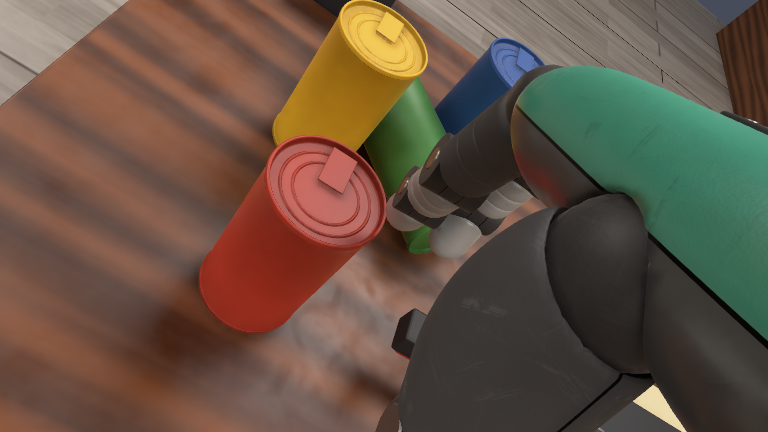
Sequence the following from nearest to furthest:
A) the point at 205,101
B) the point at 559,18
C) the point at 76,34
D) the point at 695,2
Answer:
the point at 205,101 → the point at 76,34 → the point at 559,18 → the point at 695,2

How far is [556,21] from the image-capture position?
2.639 m

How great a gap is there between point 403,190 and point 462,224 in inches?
1.31

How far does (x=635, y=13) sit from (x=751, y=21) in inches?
35.56

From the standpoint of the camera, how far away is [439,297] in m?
0.115

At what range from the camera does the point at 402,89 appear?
1.185 feet

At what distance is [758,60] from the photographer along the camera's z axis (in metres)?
3.291

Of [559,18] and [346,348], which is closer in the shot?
[346,348]

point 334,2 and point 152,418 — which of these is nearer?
point 152,418

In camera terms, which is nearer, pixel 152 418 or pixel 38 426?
pixel 38 426

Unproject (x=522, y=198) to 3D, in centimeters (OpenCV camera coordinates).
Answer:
(5.5, -0.7, 23.3)

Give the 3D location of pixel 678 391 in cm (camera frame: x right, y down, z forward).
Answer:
(4.0, 2.4, 7.9)

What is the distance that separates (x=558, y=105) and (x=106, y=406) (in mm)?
256

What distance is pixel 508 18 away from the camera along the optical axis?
94.92 inches

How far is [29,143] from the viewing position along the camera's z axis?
1.066 ft

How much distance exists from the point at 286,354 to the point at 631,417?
27.5cm

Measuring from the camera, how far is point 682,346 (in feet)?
0.256

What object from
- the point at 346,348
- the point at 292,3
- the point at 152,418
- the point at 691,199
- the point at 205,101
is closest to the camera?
the point at 691,199

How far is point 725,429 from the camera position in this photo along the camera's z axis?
0.072 metres

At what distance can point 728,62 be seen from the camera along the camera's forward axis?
11.565 feet

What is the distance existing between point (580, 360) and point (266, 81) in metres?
0.390

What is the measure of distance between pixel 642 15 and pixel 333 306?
3.455 metres

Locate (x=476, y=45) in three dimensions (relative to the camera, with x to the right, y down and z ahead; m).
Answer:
(0.342, -0.630, 2.168)
